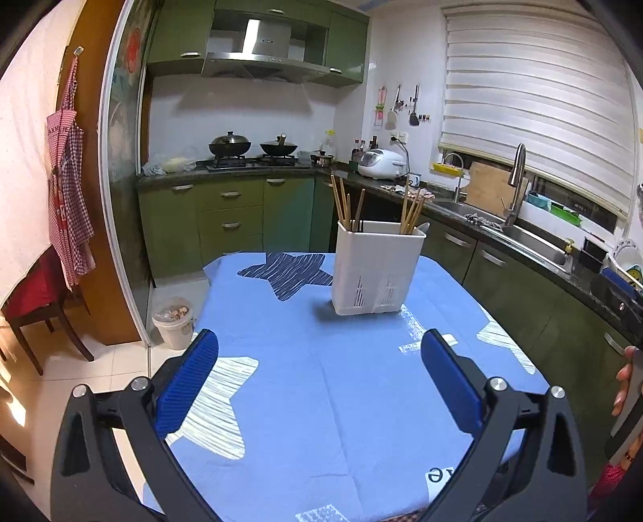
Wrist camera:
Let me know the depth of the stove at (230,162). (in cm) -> 163.0 cm
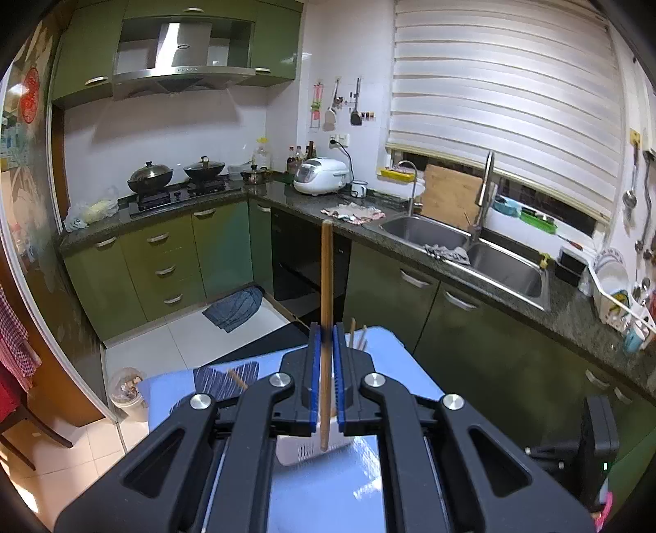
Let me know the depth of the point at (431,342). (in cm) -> 88.1 cm
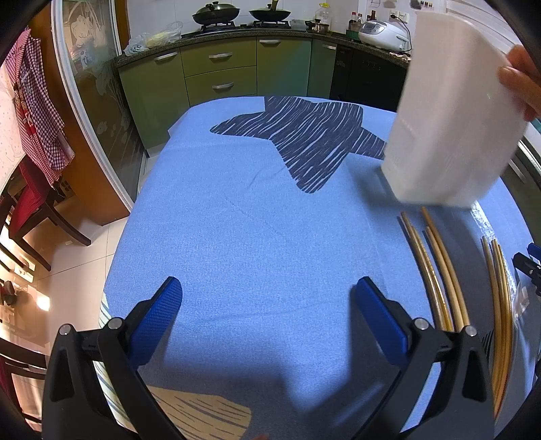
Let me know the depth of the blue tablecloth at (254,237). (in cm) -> 13.5 cm
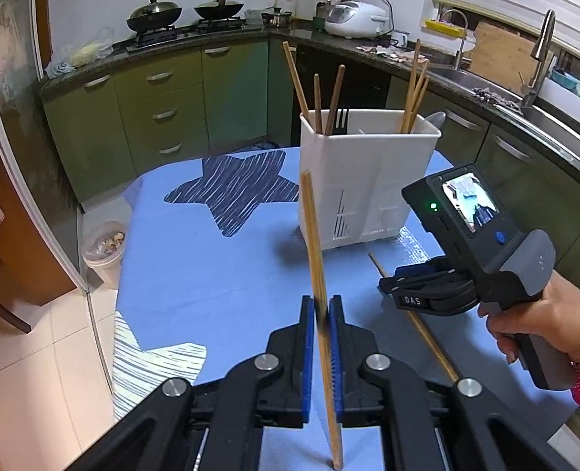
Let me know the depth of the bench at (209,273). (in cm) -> 33.5 cm
